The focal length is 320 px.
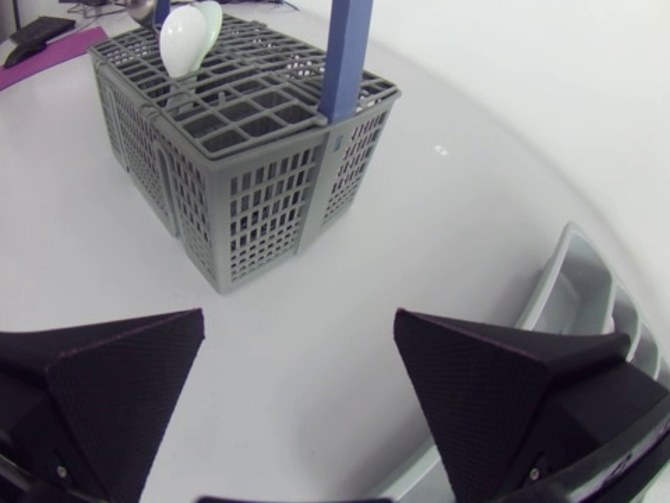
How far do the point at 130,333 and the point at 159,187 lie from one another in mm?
154

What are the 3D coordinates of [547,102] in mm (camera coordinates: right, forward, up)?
(411, 451, 268)

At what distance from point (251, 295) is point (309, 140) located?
0.384ft

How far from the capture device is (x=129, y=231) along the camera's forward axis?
0.214 metres

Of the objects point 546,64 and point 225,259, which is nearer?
point 225,259

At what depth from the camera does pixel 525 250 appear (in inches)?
12.56

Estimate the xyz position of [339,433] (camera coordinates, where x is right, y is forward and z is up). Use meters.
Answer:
(0.005, 0.173, -0.112)

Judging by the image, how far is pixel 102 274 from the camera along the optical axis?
18.8 cm

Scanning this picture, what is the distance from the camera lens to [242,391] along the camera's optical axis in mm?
174

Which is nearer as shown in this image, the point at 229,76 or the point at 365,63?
the point at 229,76

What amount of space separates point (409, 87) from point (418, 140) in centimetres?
19.1

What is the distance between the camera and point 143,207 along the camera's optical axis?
0.230 metres

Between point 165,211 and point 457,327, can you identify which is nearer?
point 457,327

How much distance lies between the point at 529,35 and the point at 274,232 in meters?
0.598

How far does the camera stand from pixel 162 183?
16.9 cm

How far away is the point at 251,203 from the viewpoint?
0.151 m

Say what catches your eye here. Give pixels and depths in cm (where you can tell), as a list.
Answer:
- basket (246, 154): 12.4 cm
- organizer (574, 292)

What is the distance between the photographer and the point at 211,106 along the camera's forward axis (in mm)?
134
